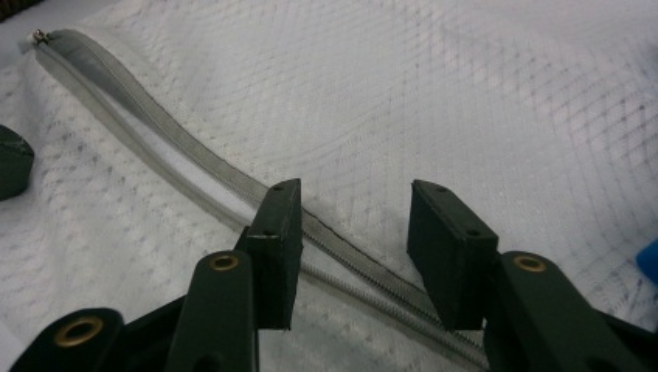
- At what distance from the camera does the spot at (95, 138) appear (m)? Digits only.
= 0.121
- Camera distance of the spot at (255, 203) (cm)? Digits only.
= 9.7
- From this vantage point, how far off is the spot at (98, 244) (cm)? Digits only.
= 10.5
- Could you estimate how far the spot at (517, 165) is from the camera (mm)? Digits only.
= 125
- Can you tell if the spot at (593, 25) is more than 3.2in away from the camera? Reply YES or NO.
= YES.
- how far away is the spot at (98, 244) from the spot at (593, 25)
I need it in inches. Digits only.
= 9.4
